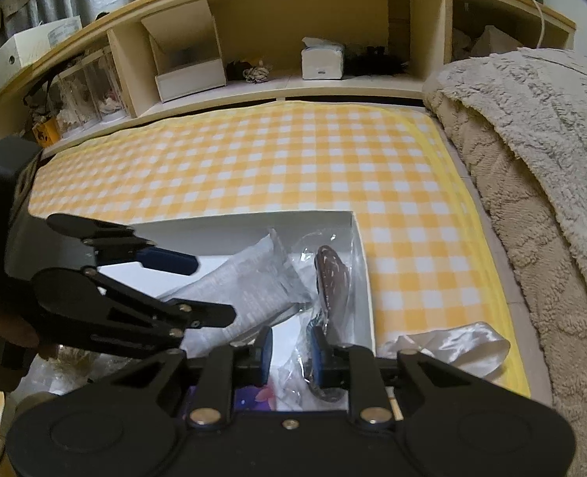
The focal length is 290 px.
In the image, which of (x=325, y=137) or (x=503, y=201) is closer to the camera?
(x=503, y=201)

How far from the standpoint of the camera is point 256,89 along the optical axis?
579mm

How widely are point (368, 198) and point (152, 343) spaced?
0.280 metres

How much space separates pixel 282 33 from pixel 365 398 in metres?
0.832

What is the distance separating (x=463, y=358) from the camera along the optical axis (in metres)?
0.180

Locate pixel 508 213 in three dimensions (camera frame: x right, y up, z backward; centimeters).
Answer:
(23.9, 3.2, -26.0)

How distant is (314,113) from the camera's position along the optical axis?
19.41 inches

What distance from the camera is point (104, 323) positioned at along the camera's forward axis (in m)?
0.108

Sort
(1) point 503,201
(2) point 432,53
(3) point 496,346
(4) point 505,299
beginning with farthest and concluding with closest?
(2) point 432,53 > (1) point 503,201 > (4) point 505,299 > (3) point 496,346

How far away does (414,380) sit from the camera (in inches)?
2.64

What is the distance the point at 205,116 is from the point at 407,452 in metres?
0.624

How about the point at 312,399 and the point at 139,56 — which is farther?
the point at 139,56

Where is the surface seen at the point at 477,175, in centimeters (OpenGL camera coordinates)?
(24.1, 8.7, -32.2)

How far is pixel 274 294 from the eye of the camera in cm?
24.0

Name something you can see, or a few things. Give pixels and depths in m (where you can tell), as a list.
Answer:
- shiny white wrapper (455, 348): 0.187 m
- tissue box (321, 59): 0.550 m
- frosted white packet (244, 280): 0.240 m
- thick beige fluffy blanket (541, 164)
- open white box (247, 222): 0.272 m

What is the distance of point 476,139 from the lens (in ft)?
1.036

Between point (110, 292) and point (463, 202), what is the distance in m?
0.367

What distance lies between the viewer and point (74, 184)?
46.8cm
